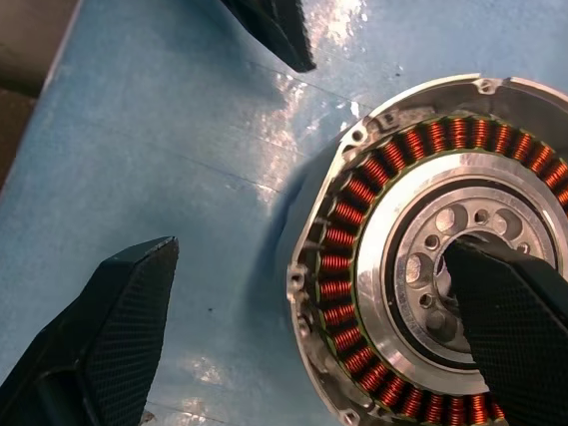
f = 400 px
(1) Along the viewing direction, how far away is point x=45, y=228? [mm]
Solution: 114 mm
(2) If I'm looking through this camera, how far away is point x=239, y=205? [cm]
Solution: 12.4 cm
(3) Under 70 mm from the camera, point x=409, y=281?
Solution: no
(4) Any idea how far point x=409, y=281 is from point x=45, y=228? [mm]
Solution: 106 mm
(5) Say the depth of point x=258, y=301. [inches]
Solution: 5.0 in
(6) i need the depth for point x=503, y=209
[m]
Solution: 0.112 m
